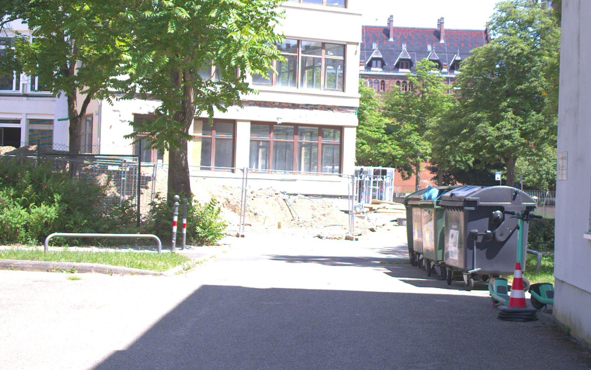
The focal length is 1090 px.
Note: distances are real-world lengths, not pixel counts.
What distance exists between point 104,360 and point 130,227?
14.2 m

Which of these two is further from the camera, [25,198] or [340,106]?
[340,106]

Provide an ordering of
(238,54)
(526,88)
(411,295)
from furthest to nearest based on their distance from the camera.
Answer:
(526,88) → (238,54) → (411,295)

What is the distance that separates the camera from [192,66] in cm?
2336

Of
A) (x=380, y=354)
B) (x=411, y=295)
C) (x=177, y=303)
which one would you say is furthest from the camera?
(x=411, y=295)

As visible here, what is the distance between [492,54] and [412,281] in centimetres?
4761

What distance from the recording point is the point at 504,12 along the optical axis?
208 feet

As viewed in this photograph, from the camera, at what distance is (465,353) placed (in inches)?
369

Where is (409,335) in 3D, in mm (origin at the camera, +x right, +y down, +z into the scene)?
(1096, 1432, 10415)

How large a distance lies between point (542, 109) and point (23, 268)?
166 ft

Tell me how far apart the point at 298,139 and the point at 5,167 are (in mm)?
32736

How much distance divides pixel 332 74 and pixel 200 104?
3149 cm

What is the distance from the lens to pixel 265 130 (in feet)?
198

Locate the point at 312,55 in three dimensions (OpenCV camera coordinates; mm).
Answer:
(863, -6380, 53799)

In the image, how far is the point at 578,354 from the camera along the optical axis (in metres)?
9.43

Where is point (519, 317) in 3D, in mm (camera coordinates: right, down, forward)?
(2357, 1380, 11419)

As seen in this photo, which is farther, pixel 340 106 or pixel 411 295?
pixel 340 106

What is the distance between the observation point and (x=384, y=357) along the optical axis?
9.15 metres

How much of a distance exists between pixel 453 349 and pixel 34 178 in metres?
14.2

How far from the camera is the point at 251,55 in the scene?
20248mm

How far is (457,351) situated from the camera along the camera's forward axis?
377 inches

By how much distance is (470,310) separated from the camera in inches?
494

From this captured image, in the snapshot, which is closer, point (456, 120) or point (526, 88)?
point (526, 88)
